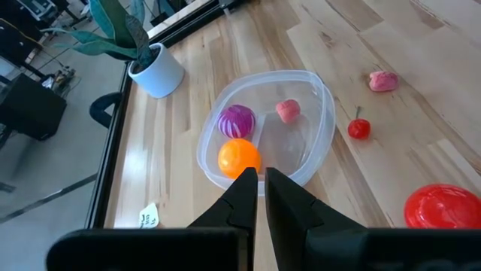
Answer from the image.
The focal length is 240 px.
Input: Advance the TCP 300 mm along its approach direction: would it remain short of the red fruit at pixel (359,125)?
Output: No
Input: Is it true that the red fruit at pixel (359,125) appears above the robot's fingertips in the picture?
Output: Yes
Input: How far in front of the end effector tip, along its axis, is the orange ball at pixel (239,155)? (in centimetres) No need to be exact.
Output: 17 cm
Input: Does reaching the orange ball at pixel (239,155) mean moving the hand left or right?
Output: Left
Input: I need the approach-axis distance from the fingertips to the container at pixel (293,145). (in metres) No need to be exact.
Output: 0.19 m
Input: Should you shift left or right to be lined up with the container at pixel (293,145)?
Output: Right
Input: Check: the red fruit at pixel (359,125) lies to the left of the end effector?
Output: No
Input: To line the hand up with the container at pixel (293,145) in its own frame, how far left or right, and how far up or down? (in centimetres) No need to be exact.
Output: Right by 5 cm, down by 6 cm
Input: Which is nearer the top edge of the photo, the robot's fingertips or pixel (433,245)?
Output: The robot's fingertips
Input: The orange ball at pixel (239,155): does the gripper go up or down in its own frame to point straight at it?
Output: Down
